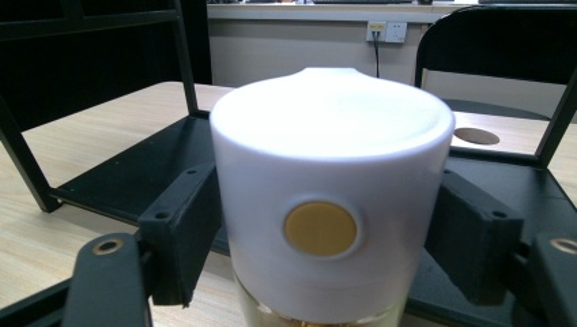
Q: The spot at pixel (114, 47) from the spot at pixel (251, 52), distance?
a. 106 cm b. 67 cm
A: b
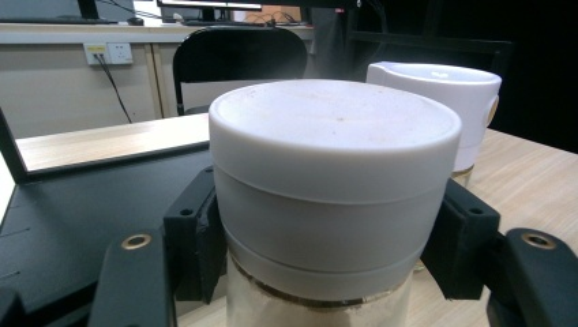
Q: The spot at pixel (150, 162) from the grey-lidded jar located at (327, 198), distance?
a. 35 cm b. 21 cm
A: a
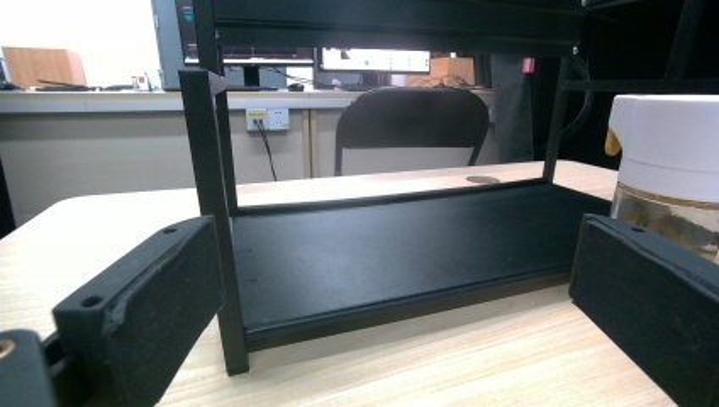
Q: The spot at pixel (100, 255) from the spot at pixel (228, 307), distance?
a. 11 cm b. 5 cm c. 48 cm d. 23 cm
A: d
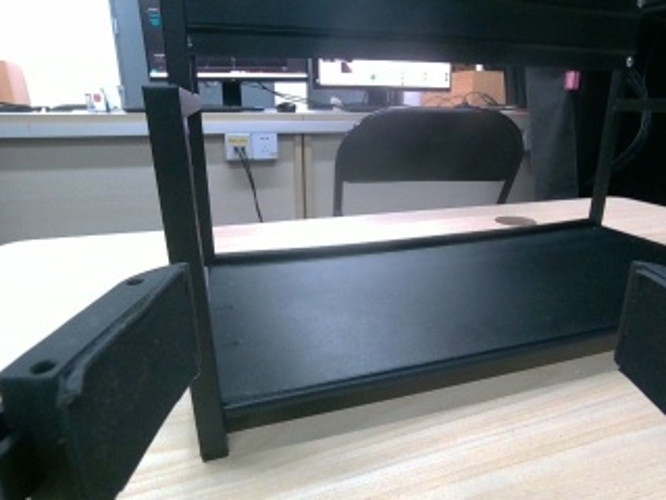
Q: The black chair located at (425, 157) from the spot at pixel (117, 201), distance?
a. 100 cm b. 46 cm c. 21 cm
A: a
